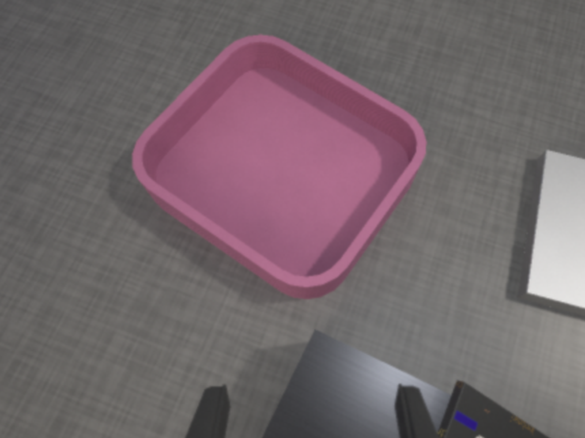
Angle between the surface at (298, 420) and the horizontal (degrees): 0
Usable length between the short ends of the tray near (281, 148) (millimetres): 135
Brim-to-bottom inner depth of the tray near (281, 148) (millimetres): 23
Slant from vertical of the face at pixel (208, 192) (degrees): 90
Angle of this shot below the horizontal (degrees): 66
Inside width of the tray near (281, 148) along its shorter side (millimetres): 121
